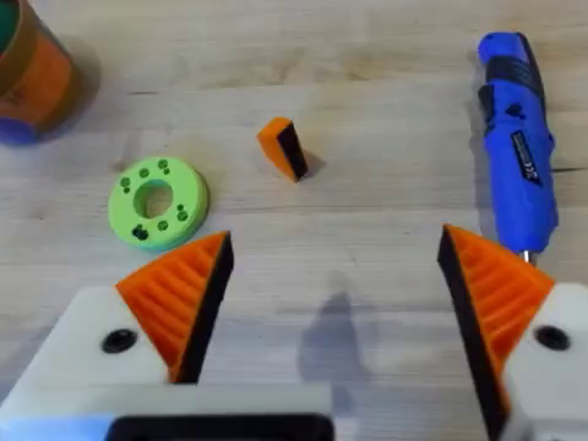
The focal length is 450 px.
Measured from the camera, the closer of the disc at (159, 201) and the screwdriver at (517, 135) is the screwdriver.
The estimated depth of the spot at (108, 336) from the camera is 5 inches.
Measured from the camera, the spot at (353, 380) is 14 inches away.
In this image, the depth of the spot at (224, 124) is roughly 18 inches.
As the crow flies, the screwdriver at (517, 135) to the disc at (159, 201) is 13 inches.
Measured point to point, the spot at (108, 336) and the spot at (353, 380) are 11 inches apart.
